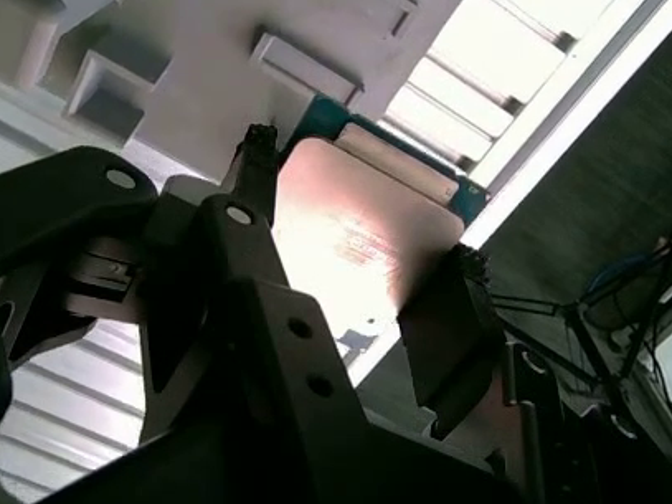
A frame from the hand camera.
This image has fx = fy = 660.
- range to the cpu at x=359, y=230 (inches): 6
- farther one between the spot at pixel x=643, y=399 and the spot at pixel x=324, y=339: spot at pixel x=643, y=399
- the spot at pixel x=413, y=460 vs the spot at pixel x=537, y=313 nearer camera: spot at pixel x=413, y=460
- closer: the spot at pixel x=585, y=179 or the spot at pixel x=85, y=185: spot at pixel x=85, y=185
